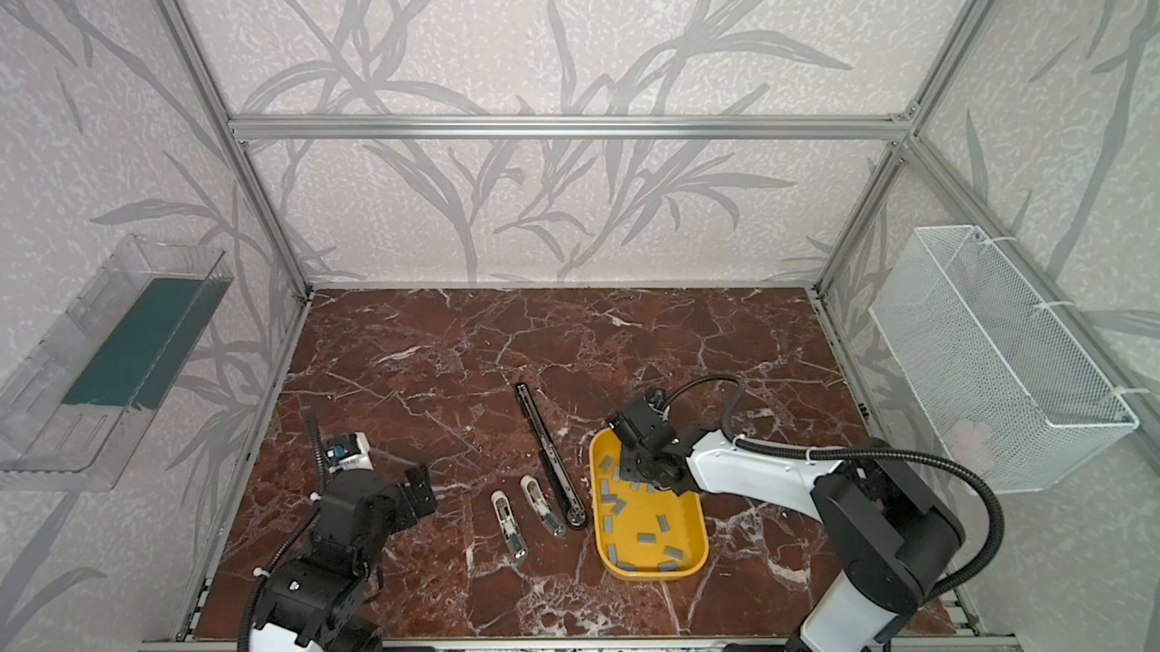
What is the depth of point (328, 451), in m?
0.671
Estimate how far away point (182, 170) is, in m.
0.871
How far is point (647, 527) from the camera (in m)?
0.890
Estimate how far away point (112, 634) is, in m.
0.734
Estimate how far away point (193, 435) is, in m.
0.906
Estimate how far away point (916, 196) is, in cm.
99.3
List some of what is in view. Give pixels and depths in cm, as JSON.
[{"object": "black stapler", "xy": [558, 478], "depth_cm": 91.7}, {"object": "aluminium frame crossbar", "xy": [240, 126], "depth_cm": 95.1}, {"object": "white wire mesh basket", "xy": [1007, 417], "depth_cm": 77.4}]
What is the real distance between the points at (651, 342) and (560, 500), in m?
0.403
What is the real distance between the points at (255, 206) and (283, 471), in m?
0.509
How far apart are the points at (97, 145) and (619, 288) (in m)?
0.934
